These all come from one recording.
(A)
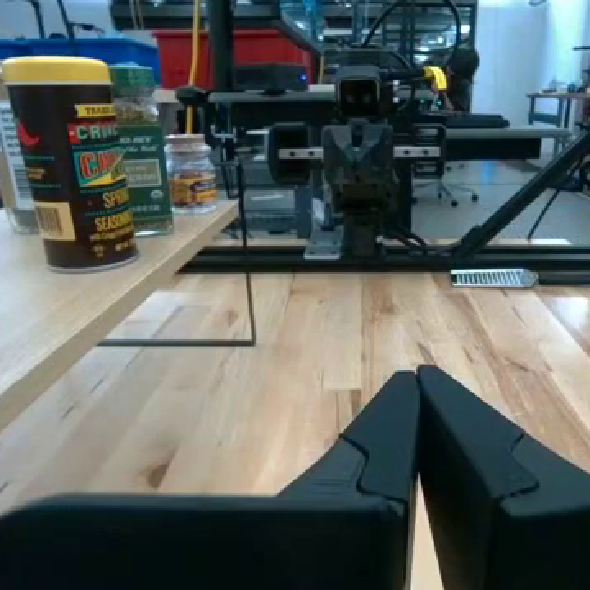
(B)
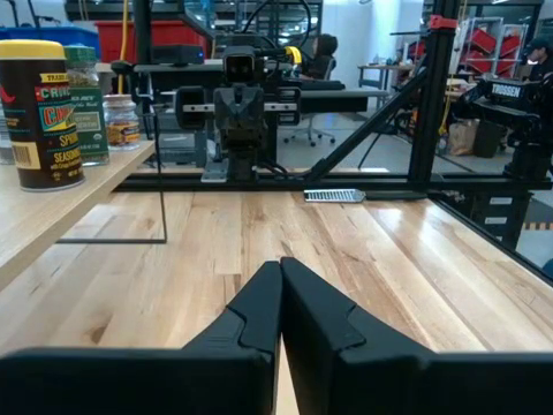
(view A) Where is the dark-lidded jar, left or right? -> left
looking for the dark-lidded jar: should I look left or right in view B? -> left
